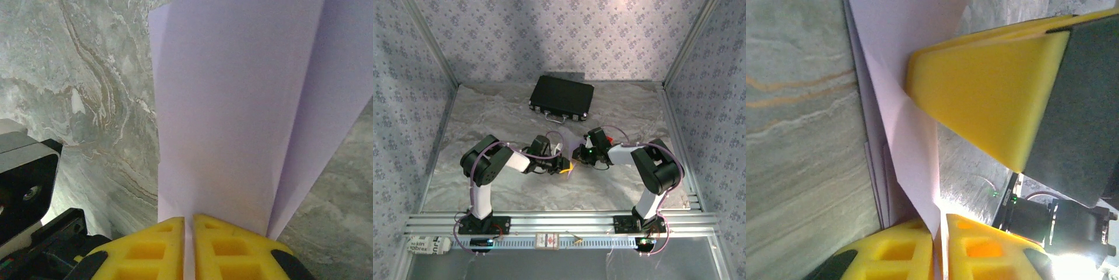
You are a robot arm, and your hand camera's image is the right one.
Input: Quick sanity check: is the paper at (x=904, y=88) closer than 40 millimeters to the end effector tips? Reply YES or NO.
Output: NO
